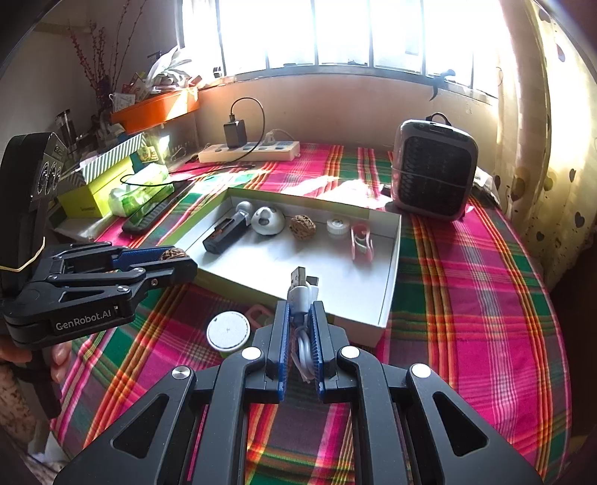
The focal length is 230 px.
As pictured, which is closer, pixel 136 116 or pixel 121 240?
pixel 121 240

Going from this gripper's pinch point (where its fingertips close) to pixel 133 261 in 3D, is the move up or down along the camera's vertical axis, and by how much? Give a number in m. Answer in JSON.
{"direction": "up", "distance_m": 0.028}

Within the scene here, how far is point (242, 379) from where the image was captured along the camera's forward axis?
0.065m

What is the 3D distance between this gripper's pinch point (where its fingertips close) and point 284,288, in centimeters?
9.1

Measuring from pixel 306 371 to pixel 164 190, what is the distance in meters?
0.453

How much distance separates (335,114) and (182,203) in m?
0.434

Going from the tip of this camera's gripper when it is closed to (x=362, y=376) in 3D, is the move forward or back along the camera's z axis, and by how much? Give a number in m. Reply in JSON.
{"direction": "back", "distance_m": 0.064}

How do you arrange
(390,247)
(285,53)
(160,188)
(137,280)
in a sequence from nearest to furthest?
(137,280)
(390,247)
(160,188)
(285,53)

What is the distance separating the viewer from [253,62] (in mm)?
480

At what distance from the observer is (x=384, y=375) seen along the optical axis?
2.54 inches

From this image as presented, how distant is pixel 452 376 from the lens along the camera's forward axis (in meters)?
0.136

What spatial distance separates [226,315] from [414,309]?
0.544 feet

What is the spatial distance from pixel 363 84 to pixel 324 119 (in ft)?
0.480

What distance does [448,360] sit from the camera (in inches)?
5.81

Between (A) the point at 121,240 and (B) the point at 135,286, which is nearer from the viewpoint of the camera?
(B) the point at 135,286

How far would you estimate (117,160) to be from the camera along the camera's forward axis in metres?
0.368

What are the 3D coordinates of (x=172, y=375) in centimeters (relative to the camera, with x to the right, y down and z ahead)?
(-4.3, 4.3, 6.2)

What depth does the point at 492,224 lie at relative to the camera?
279 mm

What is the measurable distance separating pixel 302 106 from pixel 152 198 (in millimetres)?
437

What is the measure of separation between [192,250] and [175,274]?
13.4 cm

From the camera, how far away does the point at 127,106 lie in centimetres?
40.6

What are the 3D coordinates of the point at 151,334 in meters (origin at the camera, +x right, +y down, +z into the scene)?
(-0.145, 0.084, 0.184)

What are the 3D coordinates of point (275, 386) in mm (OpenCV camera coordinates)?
(-7, 45, 67)

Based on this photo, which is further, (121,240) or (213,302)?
(121,240)

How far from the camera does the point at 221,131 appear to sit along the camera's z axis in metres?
0.619

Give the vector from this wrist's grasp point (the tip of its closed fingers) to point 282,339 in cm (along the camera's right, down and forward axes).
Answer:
(-0.7, 0.0, -4.1)

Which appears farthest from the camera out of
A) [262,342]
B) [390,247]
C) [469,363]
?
[390,247]
